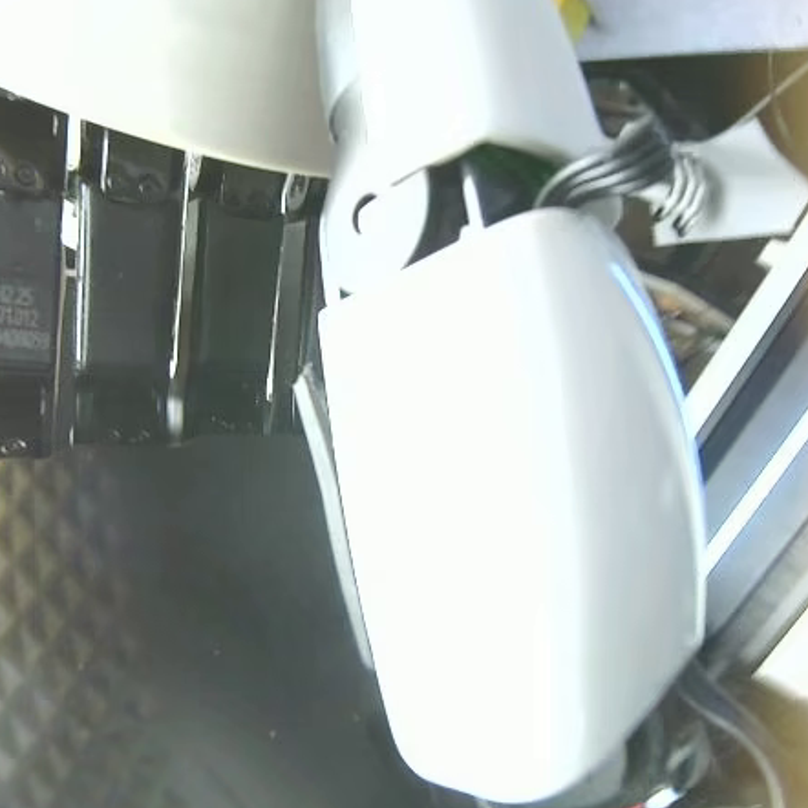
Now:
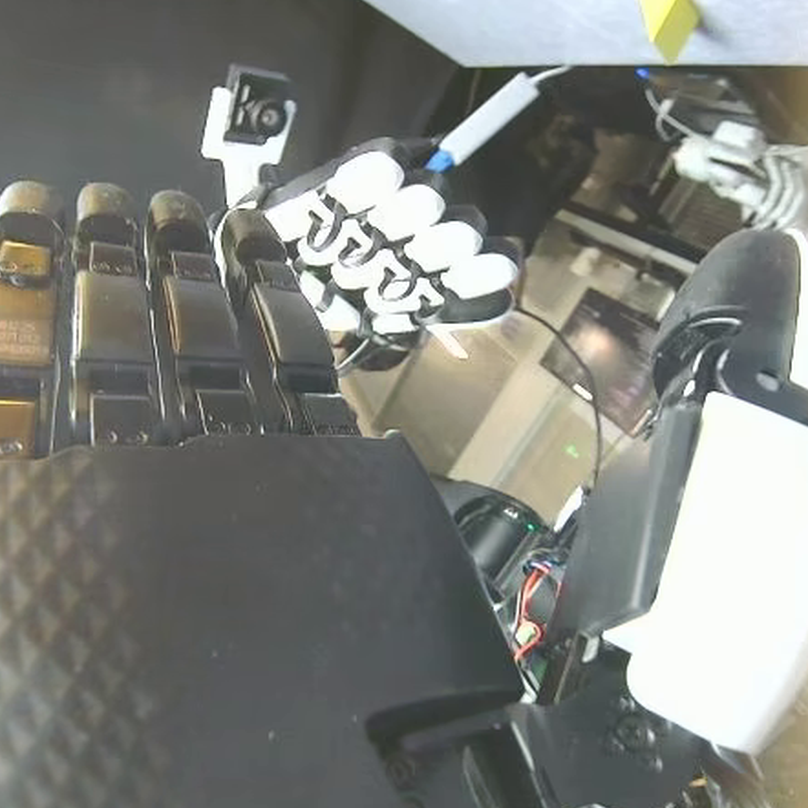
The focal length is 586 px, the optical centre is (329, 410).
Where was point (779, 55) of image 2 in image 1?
[664, 46]
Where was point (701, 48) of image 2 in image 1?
[595, 43]
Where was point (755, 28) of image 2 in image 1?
[641, 21]
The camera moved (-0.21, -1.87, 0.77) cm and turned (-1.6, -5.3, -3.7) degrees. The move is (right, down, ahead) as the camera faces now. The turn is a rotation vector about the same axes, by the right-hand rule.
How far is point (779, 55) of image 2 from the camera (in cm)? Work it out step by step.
Same point in image 1: (664, 46)
Lens distortion: too large to triangulate
Estimated depth ≈ 30.6 cm
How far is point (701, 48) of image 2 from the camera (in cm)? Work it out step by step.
Same point in image 1: (595, 43)
Lens distortion: too large to triangulate
Estimated depth ≈ 34.7 cm
